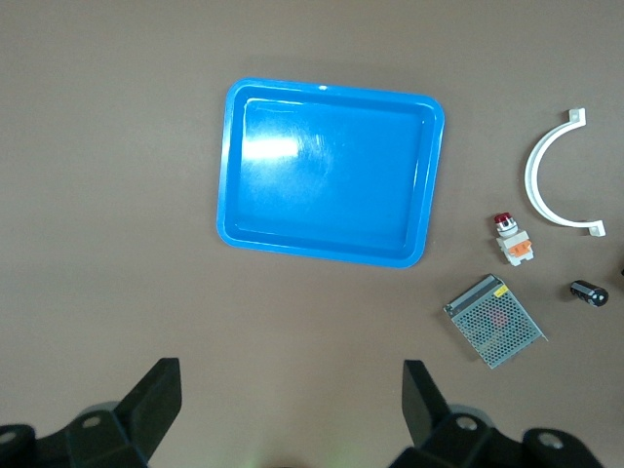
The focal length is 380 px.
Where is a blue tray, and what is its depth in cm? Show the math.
Position in the image: (330, 166)
Opposite edges: (223, 158), (433, 184)
Size in pixels = √((433 - 223)² + (184 - 158)²) = 212 px
Actual size ≈ 32.7 cm
Depth = focal length × actual size / size in pixels = 380 × 32.7 / 212 = 58.6 cm
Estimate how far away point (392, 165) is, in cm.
60.2
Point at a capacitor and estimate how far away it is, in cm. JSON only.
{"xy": [595, 294], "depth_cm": 56.4}
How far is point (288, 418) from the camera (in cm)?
68.4
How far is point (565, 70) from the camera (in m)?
0.56
